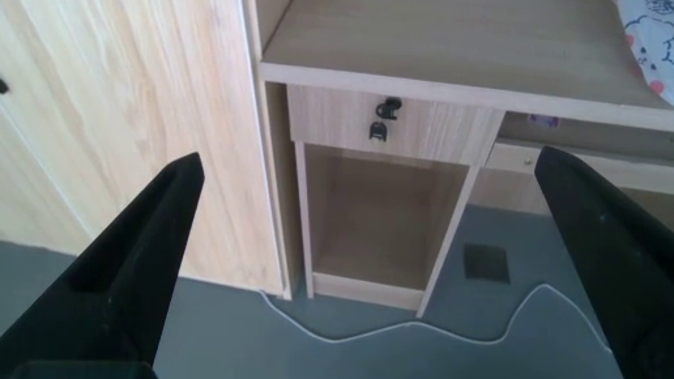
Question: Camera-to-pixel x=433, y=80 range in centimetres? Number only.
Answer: 47.8

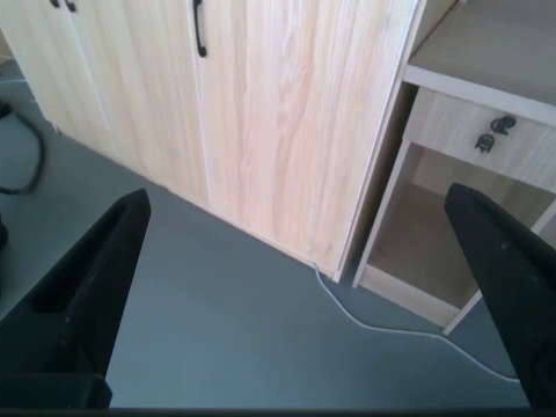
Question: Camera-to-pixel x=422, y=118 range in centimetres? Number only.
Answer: 61.7

